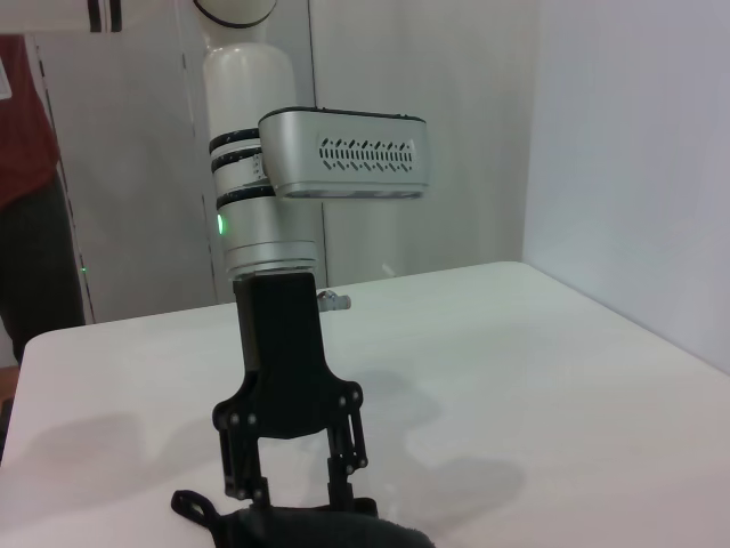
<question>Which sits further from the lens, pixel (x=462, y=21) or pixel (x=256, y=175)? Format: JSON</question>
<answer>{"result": "pixel (x=462, y=21)"}</answer>
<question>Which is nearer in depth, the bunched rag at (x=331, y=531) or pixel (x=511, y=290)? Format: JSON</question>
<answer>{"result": "bunched rag at (x=331, y=531)"}</answer>
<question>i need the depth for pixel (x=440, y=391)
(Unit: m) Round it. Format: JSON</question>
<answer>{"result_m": 0.59}</answer>
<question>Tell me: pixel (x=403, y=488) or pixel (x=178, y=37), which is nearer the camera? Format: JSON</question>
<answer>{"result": "pixel (x=403, y=488)"}</answer>
